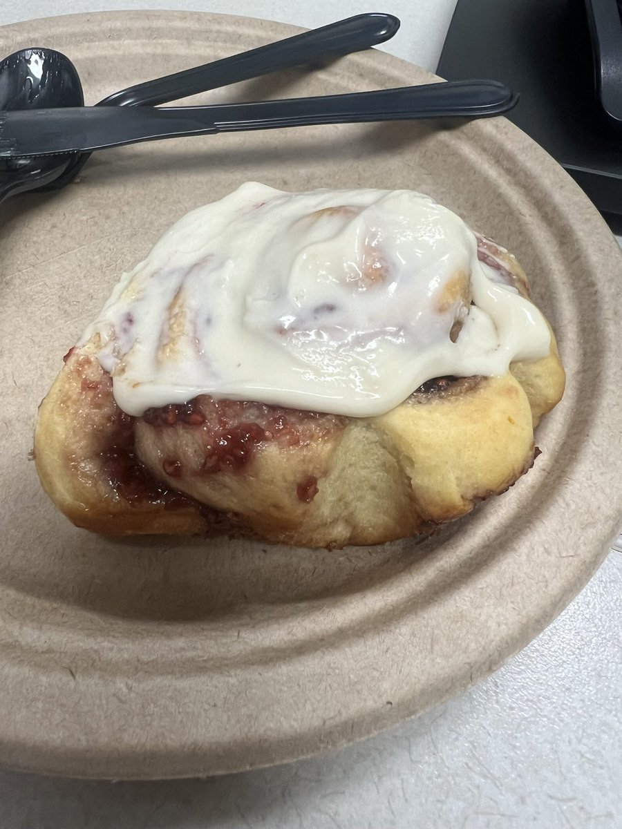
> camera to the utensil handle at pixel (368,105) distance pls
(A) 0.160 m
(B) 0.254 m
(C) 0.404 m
(B) 0.254 m
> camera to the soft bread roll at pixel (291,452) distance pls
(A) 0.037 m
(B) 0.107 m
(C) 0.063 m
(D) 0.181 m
(D) 0.181 m
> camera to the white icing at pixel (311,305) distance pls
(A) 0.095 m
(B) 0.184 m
(B) 0.184 m
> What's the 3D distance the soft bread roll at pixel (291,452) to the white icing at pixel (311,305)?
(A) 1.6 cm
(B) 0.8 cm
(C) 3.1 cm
(C) 3.1 cm
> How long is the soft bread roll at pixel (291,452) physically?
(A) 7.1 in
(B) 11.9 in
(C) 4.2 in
(C) 4.2 in
